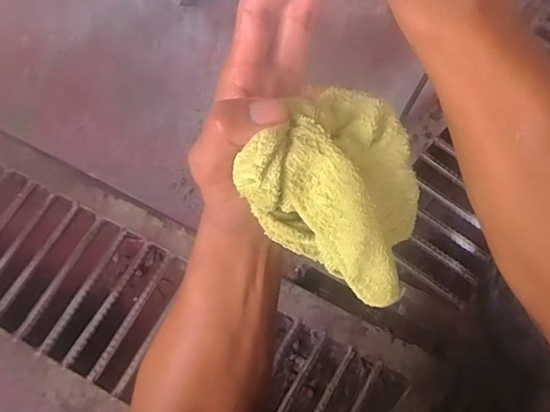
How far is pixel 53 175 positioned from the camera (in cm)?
98.2

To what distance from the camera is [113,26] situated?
3.531 ft

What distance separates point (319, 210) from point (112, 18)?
1.01 meters

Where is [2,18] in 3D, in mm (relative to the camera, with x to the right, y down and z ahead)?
(-577, -409, 1125)

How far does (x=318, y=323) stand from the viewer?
2.668ft

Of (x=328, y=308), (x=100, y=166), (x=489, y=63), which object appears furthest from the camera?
(x=100, y=166)

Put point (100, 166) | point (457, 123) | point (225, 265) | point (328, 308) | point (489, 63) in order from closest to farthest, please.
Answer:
point (489, 63)
point (457, 123)
point (225, 265)
point (328, 308)
point (100, 166)

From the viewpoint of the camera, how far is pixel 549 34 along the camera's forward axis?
986 millimetres

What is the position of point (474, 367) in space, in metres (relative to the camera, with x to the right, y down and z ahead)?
(0.318, 0.256, 0.761)

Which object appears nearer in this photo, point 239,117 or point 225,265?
point 239,117

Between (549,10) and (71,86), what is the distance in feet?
3.40

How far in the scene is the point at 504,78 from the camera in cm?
20.8

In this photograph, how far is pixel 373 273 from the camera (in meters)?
0.25

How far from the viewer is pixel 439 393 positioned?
30.20 inches

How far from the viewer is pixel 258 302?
337 millimetres

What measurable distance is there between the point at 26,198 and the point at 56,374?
32.0 centimetres

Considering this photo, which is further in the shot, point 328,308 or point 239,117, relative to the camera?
point 328,308

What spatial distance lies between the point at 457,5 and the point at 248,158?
0.374ft

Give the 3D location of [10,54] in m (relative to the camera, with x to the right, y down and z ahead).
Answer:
(-0.537, -0.317, 1.080)

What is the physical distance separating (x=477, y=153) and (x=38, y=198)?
2.962ft

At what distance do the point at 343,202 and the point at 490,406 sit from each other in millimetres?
660

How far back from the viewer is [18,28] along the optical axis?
43.73 inches
